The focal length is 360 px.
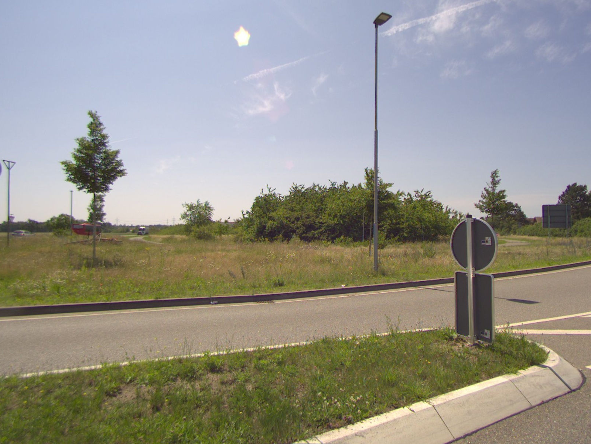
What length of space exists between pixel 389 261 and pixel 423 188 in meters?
41.8

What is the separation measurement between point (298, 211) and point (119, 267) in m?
36.4

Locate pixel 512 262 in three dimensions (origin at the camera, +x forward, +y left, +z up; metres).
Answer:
(14.18, -8.63, -1.55)

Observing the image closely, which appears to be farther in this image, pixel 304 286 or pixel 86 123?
pixel 86 123

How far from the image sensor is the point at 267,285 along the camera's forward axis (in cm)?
942

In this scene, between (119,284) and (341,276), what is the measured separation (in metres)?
5.93

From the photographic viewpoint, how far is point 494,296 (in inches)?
315

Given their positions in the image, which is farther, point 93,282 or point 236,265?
point 236,265

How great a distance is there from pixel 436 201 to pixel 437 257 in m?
35.1

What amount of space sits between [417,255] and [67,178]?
13.2 metres

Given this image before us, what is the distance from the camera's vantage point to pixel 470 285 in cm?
413

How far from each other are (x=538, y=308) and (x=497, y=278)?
4.80m

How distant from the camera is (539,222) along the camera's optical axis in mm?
48524

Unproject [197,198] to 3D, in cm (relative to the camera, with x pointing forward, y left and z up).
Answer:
(7076, 1895, 426)

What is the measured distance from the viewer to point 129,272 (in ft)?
32.2

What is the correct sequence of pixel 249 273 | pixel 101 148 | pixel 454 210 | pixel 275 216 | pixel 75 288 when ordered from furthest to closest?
pixel 454 210
pixel 275 216
pixel 101 148
pixel 249 273
pixel 75 288

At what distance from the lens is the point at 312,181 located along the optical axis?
169 feet

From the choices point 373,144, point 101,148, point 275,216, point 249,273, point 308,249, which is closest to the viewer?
point 249,273

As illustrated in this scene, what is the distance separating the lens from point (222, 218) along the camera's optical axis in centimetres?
5746

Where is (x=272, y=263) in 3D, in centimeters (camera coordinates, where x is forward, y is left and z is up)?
(1238, 79, -136)

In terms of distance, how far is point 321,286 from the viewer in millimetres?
9397

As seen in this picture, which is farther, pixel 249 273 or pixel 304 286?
pixel 249 273

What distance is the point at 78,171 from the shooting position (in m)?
12.7
